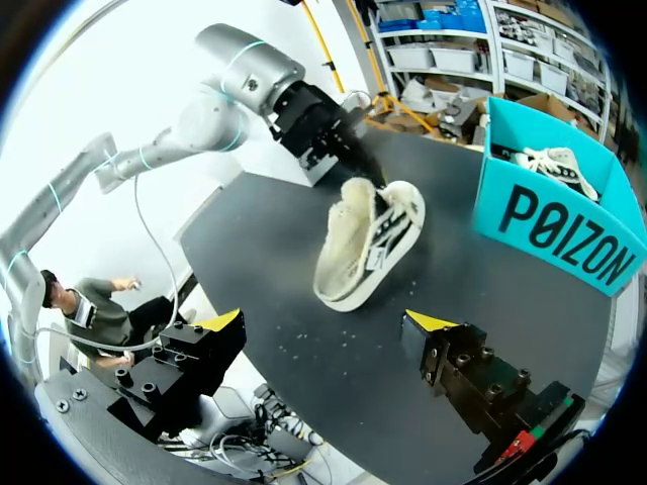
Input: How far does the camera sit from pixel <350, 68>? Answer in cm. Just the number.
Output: 168.4
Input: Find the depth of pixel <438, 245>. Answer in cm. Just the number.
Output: 32.4
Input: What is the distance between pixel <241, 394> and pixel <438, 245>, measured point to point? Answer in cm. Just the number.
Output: 117.8
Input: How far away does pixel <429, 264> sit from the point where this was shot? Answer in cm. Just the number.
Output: 31.2
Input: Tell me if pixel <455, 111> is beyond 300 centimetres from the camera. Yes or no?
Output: no
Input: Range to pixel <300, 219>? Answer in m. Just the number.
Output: 0.480
